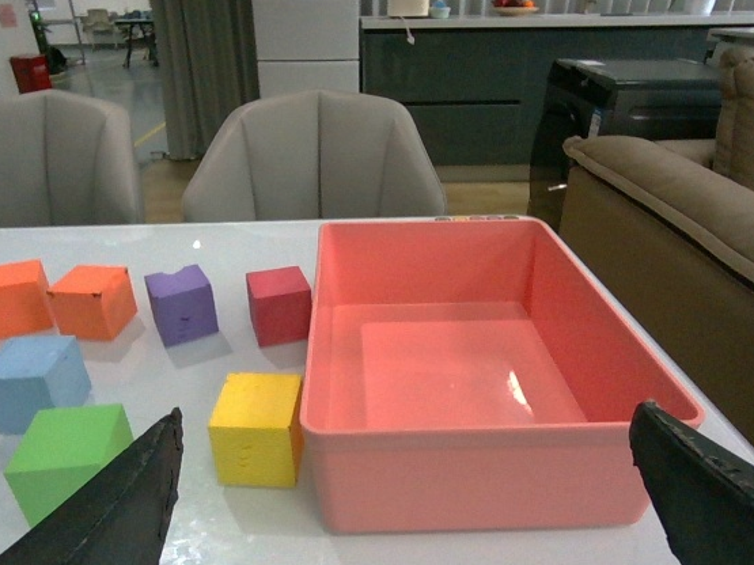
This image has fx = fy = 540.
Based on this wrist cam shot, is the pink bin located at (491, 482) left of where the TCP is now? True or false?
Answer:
False
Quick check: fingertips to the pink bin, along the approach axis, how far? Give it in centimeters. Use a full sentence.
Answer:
Moving straight along its axis, the tool tip reaches the level of the pink bin after 16.4 cm.
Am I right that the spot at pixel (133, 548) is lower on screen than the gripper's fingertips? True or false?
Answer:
True.
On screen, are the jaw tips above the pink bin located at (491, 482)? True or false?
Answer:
True.
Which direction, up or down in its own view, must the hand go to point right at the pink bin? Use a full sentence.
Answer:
To aim directly at the pink bin, the end effector must shift, in its own camera frame, down.
